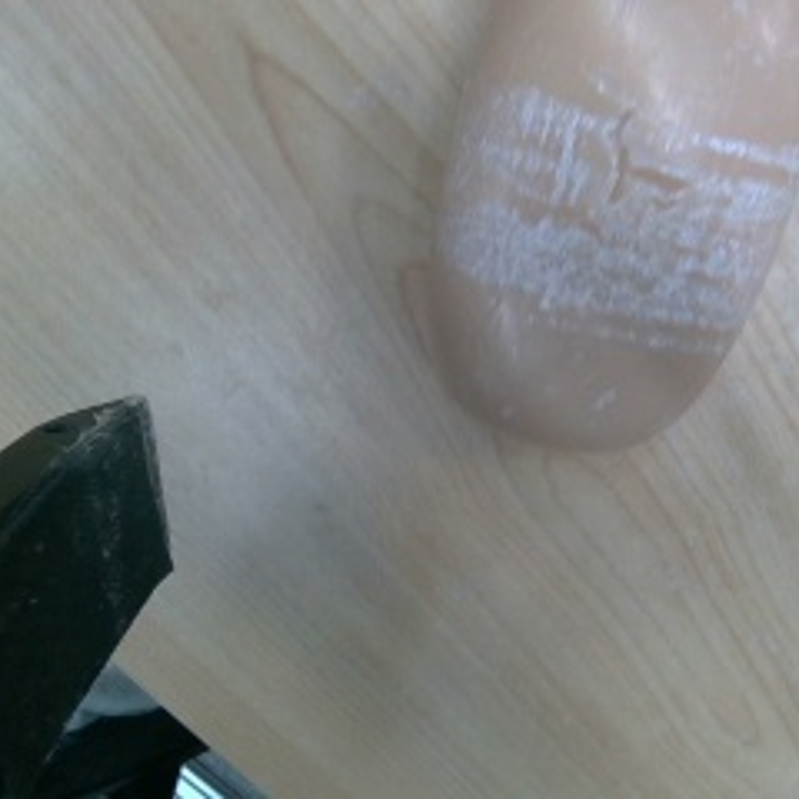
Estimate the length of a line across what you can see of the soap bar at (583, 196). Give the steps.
Real size ≈ 5.5 cm
Opposite edges: (451, 164), (777, 245)
Size in the image = √((777 − 451)² + (245 − 164)²) = 336 px
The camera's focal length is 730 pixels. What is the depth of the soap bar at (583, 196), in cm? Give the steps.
Depth = focal length × real size / size in the image = 730 × 5.5 / 336 = 11.9 cm
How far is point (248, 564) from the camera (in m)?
0.17
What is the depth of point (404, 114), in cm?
13.2
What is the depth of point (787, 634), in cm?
17.6
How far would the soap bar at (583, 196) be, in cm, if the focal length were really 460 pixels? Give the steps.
Depth = focal length × real size / size in the image = 460 × 5.5 / 336 = 7.5 cm
